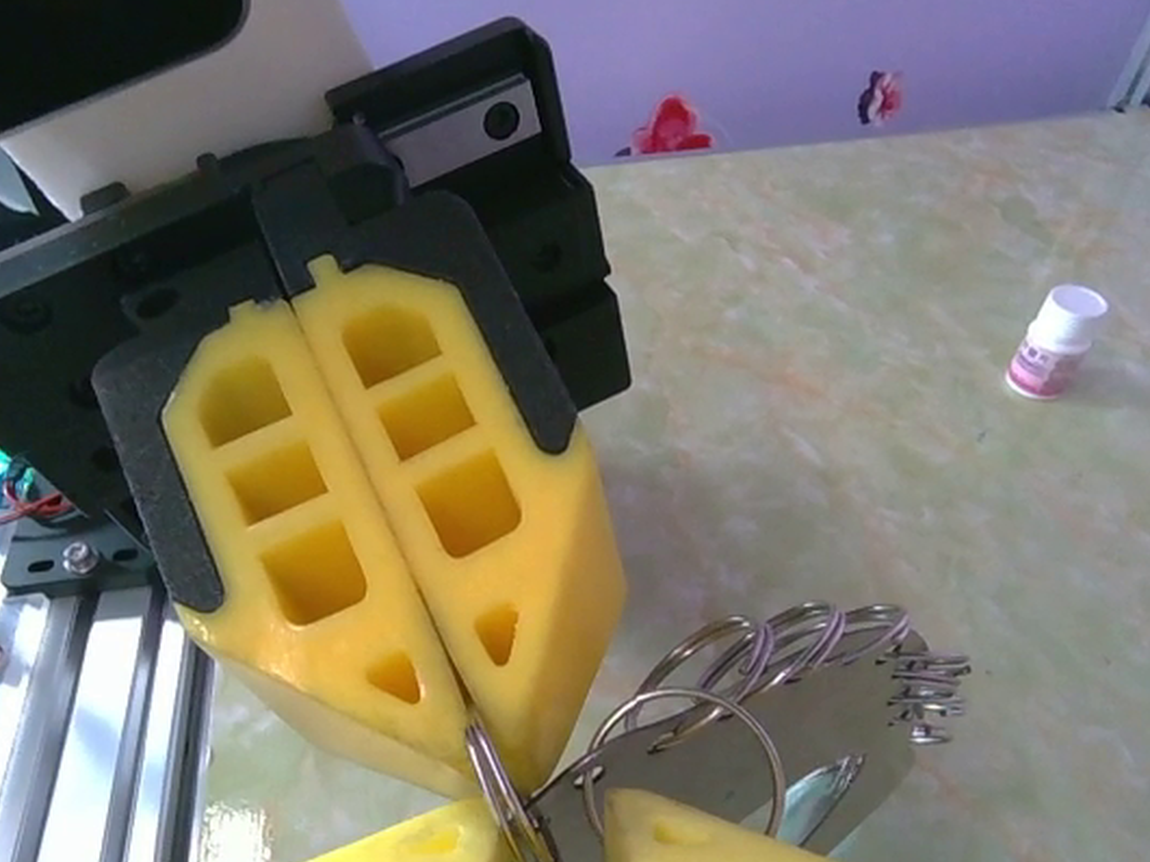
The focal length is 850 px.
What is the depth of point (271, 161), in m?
0.12
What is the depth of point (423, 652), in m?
0.09
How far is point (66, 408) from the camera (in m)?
0.13
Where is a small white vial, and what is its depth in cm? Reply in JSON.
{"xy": [1051, 343], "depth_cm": 39.9}
